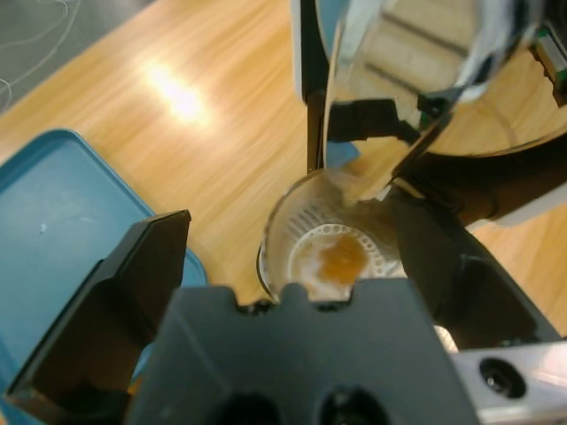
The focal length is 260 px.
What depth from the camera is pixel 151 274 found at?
8.6 cm

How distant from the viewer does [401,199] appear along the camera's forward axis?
0.347ft

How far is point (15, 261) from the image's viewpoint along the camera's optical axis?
0.21m

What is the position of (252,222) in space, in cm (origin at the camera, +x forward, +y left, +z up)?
(22.0, 3.1, 0.6)

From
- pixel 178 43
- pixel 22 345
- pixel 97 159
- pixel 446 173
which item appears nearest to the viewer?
pixel 446 173

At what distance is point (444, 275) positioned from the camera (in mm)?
80

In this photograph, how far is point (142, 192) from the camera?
0.23 metres

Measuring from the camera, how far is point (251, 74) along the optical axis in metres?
0.27

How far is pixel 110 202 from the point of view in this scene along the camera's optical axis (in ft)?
0.75

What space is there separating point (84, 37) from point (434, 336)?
6.741 ft

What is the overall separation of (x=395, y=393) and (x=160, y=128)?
284mm

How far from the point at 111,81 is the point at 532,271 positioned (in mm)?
426

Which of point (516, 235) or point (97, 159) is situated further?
point (97, 159)

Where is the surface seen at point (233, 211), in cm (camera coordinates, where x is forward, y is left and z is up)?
(22.4, 4.8, 1.6)

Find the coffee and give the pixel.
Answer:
(342, 259)

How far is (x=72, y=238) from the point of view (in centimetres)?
21.9

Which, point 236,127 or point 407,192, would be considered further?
point 236,127

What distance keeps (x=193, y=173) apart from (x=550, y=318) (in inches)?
11.98
